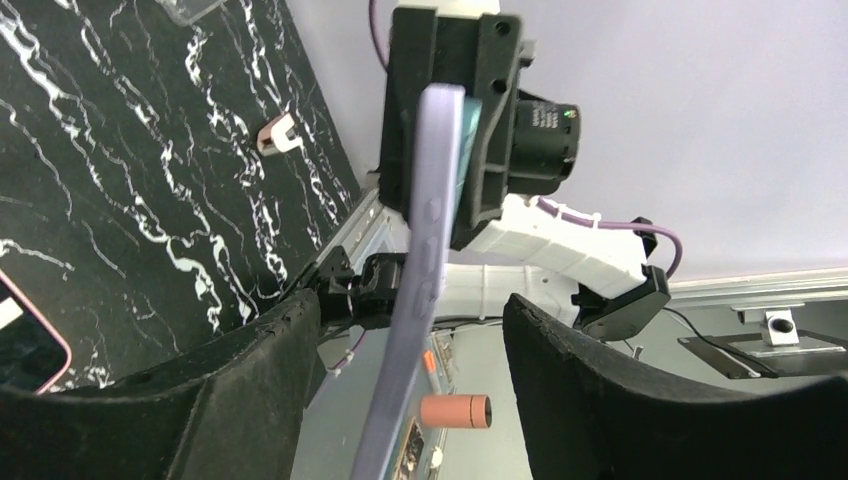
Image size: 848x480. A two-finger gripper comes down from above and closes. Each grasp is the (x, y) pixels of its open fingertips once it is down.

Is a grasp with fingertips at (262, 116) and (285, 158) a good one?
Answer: Yes

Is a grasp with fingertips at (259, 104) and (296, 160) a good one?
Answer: Yes

